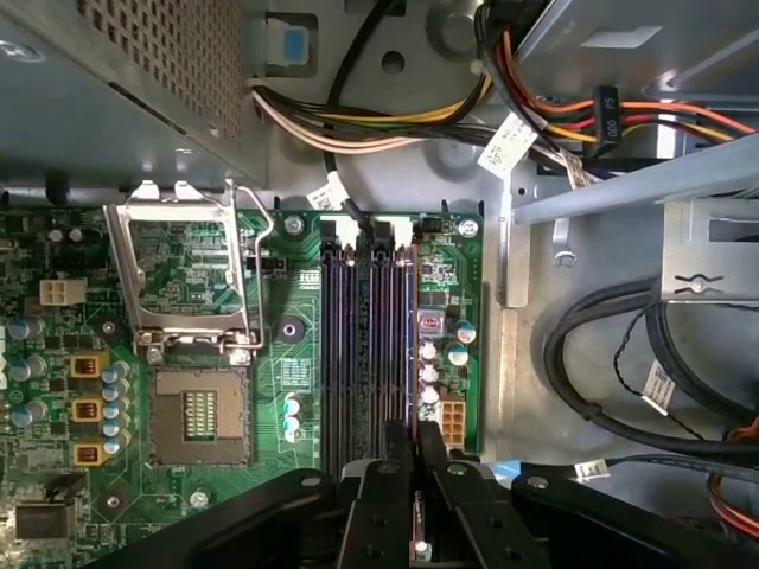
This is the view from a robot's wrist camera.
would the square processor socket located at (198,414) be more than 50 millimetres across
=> no
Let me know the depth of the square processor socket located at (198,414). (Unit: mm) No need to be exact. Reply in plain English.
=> The depth is 197 millimetres.
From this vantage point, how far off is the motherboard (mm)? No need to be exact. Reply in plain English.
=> It's roughly 195 millimetres from the lens.
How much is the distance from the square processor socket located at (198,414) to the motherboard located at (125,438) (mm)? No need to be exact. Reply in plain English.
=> I get 32 millimetres.
